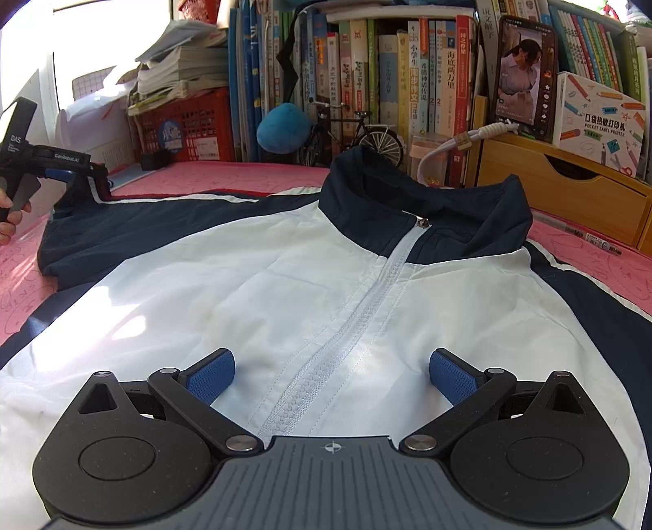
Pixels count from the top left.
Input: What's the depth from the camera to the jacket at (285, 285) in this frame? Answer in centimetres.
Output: 19.8 centimeters
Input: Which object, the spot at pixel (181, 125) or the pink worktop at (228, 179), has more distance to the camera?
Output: The spot at pixel (181, 125)
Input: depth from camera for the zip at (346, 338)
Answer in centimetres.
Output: 16.2 centimeters
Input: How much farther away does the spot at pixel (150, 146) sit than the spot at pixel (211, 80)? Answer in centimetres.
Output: 16.0 centimeters
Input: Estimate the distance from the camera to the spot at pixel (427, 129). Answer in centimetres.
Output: 36.0 centimeters
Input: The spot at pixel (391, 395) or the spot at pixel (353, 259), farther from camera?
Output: The spot at pixel (353, 259)
